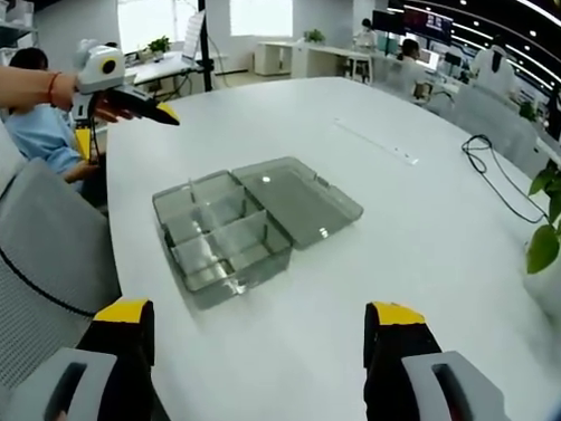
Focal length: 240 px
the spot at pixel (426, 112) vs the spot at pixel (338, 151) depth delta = 345 millimetres
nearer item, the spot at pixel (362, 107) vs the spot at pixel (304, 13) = The spot at pixel (362, 107)
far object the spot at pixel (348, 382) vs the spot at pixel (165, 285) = The spot at pixel (165, 285)
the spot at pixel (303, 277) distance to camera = 258 millimetres
